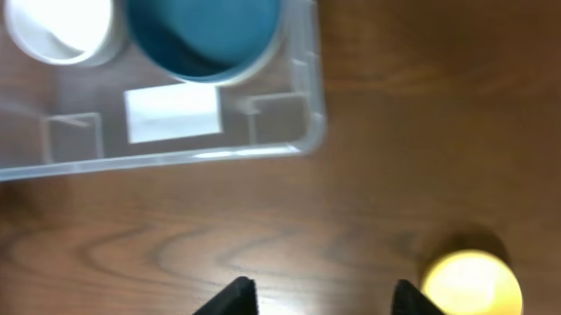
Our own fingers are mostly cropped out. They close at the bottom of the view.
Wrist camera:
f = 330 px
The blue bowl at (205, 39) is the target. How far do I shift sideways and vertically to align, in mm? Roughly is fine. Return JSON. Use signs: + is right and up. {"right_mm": -138, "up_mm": 63}
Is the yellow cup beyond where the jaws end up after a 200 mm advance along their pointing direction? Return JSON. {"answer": true}
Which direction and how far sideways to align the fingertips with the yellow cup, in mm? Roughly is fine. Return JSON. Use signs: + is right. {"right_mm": 195}
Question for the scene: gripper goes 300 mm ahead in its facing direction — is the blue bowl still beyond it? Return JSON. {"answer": true}
